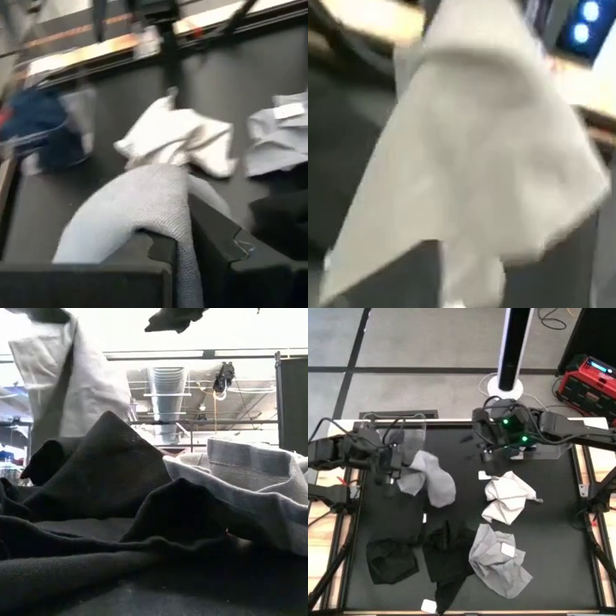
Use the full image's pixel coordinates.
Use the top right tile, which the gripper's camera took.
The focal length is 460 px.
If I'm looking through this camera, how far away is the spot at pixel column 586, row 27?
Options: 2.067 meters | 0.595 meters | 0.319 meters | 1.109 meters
2.067 meters
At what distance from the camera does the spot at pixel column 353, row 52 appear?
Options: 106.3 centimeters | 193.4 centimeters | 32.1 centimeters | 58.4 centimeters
58.4 centimeters
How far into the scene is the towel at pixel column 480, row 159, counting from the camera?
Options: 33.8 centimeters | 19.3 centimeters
19.3 centimeters
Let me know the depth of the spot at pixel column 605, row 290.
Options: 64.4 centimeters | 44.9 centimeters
44.9 centimeters
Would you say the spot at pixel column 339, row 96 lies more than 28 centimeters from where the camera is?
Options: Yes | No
Yes
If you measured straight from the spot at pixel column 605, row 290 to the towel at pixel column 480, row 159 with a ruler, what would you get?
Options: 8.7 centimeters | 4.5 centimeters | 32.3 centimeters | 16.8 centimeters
32.3 centimeters
